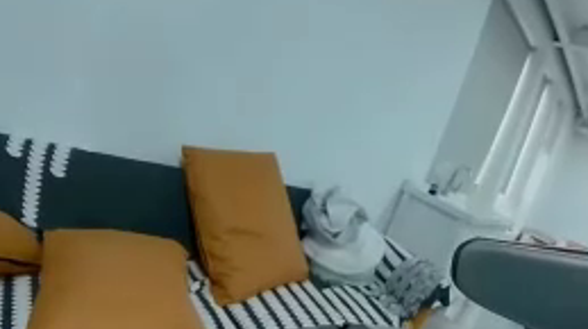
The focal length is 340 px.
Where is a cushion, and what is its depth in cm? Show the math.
Pixel: (246, 232)
Edges: (222, 149), (262, 291)
Span in pixels = sqrt((262 - 222)^2 + (291 - 149)^2) = 148 px
True span ≈ 48.8 cm
Distance from the camera = focal length * true span / span in pixels = 340 * 48.8 / 148 = 112.1 cm
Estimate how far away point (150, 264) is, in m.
0.72
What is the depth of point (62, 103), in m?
0.82
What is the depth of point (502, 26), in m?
2.52
